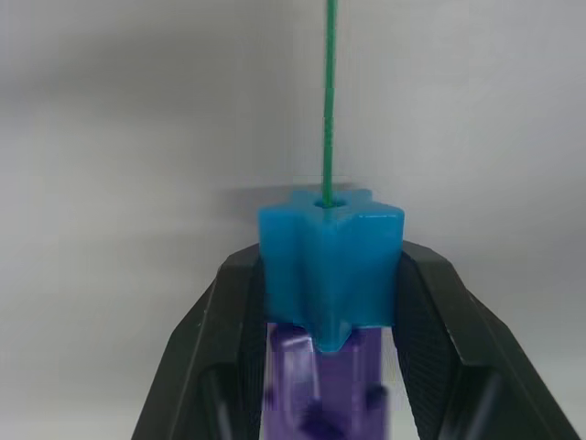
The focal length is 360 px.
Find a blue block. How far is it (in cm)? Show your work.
Location: (330, 258)
Endpoints: (331, 208), (335, 350)
Size in the image = √((335 − 331)² + (350 − 208)²) = 142 px
Real size ≈ 3.3 cm
Distance from the camera = focal length × real size ÷ size in the image = 360 × 3.3 ÷ 142 = 8.4 cm
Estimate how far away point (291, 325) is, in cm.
9.0
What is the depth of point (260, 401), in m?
0.078
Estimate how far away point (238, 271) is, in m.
0.075
